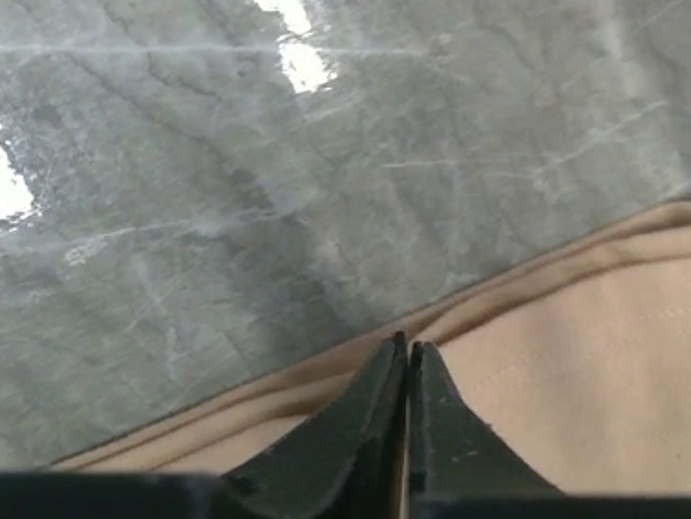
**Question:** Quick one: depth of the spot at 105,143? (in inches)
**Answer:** 5.8 in.

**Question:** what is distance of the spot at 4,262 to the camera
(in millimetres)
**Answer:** 150 mm.

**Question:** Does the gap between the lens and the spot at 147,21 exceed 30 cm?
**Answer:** No.

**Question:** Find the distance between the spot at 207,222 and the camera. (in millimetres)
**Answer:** 155 mm.

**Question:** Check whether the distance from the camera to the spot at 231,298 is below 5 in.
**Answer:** No.

